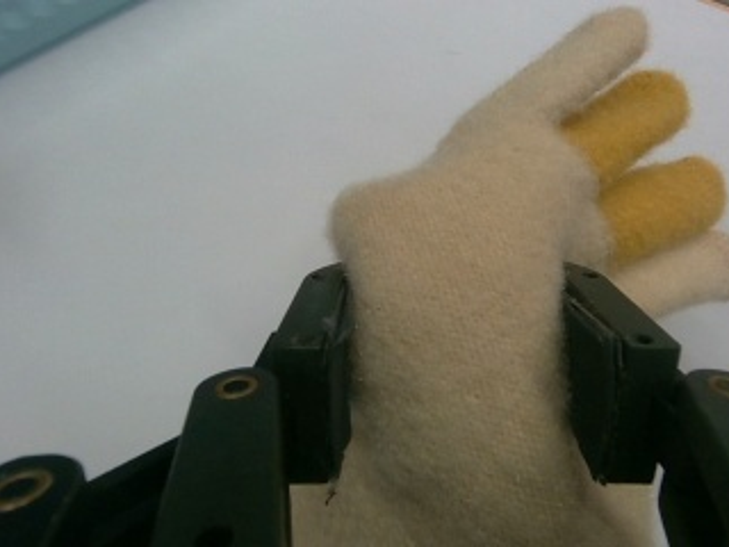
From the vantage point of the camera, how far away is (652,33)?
27.0 cm

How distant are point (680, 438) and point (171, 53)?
0.311 m

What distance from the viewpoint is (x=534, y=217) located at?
0.300 feet

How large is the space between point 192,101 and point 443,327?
23.6 cm

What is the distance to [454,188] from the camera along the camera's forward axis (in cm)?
9.5

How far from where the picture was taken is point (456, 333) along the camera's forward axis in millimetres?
81

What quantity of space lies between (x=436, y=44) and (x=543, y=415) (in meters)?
0.253

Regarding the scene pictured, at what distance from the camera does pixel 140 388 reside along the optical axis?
7.48 inches

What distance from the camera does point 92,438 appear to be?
0.182 m

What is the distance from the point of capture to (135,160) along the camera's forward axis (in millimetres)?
251

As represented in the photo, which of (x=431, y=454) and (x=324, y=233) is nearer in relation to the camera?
(x=431, y=454)

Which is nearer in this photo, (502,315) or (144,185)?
(502,315)

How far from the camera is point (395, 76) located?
0.268 meters

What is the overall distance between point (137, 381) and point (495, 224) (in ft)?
0.514

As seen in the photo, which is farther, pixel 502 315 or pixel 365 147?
pixel 365 147

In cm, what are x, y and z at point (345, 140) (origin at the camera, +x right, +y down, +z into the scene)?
(-0.9, -6.6, 24.6)

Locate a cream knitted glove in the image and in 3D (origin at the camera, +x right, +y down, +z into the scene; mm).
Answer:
(472,343), at (18, 11, 80)

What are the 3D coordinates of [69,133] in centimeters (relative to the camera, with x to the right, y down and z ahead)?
(-15.0, -7.2, 26.5)
